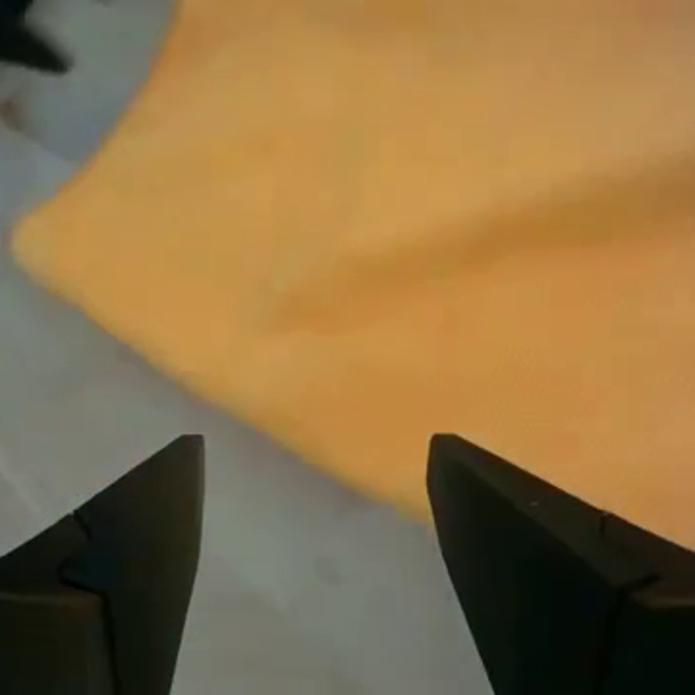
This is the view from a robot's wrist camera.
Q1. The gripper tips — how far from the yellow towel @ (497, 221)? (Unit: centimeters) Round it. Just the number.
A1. 13

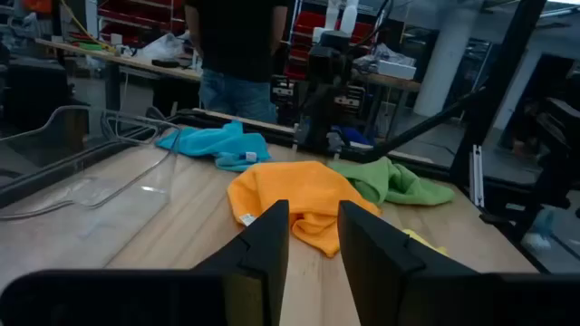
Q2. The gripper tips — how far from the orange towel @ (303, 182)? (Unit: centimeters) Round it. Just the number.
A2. 34

